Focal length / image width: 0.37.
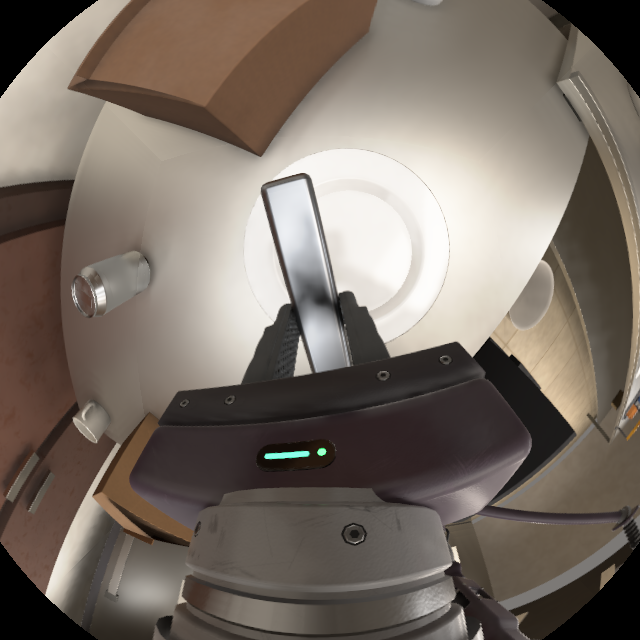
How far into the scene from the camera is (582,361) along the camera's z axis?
1.489 metres

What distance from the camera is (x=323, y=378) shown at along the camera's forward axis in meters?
0.073

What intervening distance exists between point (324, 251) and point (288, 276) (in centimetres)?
2.9

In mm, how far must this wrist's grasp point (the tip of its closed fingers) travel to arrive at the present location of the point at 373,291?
134

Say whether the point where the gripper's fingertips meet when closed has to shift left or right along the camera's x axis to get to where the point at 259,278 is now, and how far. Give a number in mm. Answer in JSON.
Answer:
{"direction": "left", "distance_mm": 74}

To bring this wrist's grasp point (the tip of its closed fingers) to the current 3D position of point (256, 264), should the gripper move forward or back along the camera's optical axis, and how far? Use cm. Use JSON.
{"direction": "forward", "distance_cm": 8.6}

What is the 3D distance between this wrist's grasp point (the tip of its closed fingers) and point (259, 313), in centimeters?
15.3

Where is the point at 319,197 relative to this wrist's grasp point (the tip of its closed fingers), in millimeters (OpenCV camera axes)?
(0, -135, 61)

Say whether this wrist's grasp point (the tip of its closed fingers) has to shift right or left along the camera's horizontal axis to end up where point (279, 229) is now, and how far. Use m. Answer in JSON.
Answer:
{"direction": "left", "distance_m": 0.025}

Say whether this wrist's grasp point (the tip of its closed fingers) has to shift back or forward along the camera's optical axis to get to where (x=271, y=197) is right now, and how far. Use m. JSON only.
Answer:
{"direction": "back", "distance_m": 0.053}

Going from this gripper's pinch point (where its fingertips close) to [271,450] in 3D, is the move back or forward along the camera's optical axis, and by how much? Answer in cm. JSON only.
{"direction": "back", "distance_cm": 13.6}

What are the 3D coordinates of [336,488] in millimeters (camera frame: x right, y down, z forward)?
(3, 31, 35)

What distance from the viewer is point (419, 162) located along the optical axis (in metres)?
0.228

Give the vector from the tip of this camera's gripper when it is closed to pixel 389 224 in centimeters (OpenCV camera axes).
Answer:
(8.5, -10.9, 7.4)

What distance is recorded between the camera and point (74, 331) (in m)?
0.331

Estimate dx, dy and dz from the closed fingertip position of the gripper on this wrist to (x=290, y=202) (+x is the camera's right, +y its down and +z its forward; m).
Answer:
(-0.018, -0.067, -0.051)

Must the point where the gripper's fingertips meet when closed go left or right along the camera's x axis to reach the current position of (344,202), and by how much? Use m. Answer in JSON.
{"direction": "right", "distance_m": 0.029}

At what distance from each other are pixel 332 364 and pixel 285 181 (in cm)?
13.9

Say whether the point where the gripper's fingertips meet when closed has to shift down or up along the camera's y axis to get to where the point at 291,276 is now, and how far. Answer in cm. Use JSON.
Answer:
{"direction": "up", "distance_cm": 2.2}

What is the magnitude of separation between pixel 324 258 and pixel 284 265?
0.089 ft
